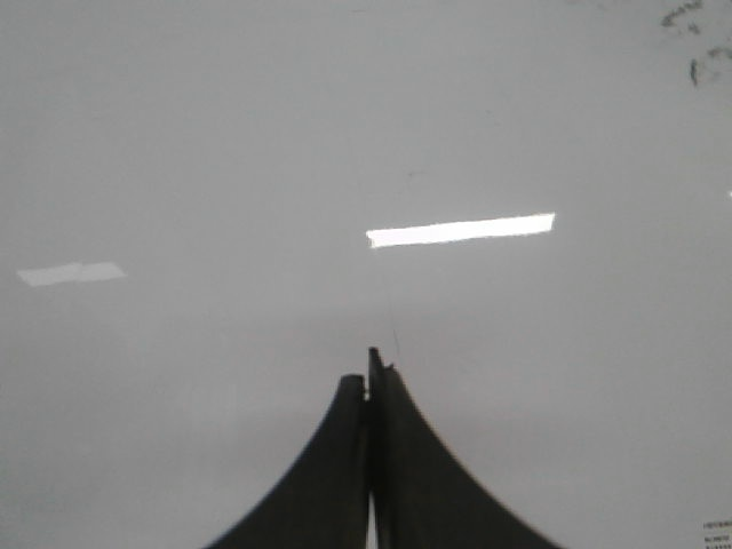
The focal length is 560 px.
> Along the viewing direction, how far away is pixel (626, 480), in mm? Answer in a sentence.
The camera's distance to pixel (626, 480) comes out to 288 millimetres.
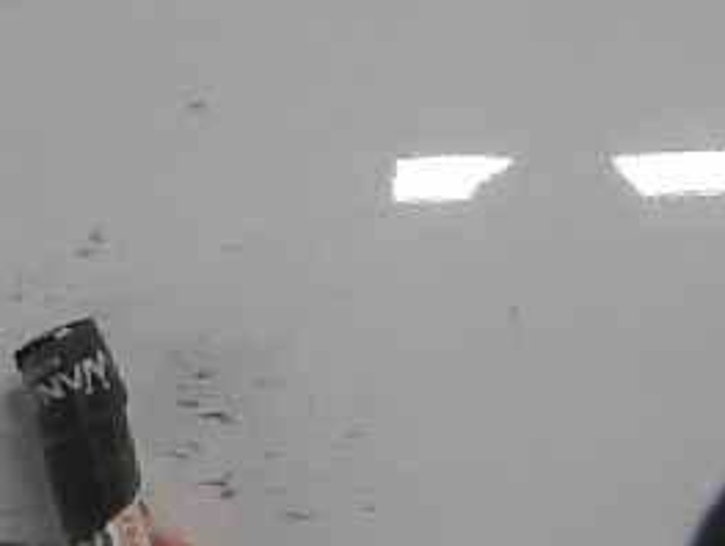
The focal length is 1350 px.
> Along the viewing direction, how far away is pixel (299, 401), in mm? Answer in a sentence.
The camera's distance to pixel (299, 401) comes out to 327 millimetres.
